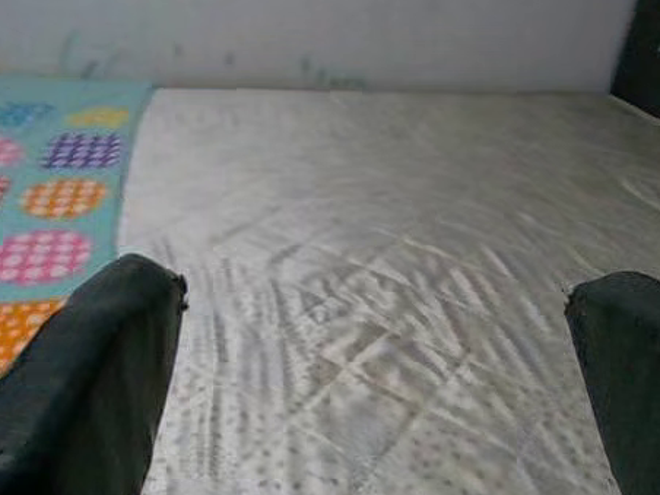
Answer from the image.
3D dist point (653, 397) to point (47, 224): 848 millimeters
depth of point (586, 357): 100 millimeters
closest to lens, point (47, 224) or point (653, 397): point (653, 397)
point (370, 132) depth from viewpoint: 1210 millimeters
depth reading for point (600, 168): 1146 millimeters
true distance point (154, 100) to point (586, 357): 1268 millimeters
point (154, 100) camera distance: 1254 millimeters
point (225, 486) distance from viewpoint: 486 millimeters
